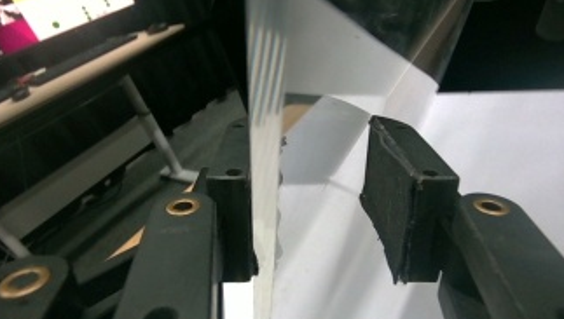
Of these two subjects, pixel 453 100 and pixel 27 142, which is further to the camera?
pixel 27 142

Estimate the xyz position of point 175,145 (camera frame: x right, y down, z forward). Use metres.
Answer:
(-0.676, -0.089, 2.435)

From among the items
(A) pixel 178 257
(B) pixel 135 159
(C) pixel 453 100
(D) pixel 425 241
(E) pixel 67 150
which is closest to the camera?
(A) pixel 178 257

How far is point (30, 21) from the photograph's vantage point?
1.481 meters

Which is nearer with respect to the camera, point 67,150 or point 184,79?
point 67,150

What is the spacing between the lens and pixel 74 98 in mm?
1091

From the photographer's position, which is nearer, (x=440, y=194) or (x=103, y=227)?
(x=440, y=194)

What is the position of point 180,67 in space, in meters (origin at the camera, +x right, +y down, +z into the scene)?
(-0.657, -0.602, 2.491)

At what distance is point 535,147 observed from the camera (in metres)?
0.404

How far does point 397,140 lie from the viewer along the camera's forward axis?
0.099 meters

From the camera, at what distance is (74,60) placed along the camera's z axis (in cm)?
151.3

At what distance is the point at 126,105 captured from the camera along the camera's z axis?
211.5 centimetres

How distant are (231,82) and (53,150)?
1.382 meters

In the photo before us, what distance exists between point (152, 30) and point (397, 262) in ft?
5.277

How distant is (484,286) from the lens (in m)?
0.063

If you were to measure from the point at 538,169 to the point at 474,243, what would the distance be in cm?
38.1

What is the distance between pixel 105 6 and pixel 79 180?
2.558ft

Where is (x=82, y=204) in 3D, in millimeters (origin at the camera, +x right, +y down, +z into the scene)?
(-1090, 249, 2101)

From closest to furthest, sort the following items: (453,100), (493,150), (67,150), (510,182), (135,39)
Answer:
1. (510,182)
2. (493,150)
3. (453,100)
4. (135,39)
5. (67,150)

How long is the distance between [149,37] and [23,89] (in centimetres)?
46.1

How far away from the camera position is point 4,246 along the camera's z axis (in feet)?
4.973

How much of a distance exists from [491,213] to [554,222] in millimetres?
314

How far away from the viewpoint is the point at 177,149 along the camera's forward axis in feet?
7.800
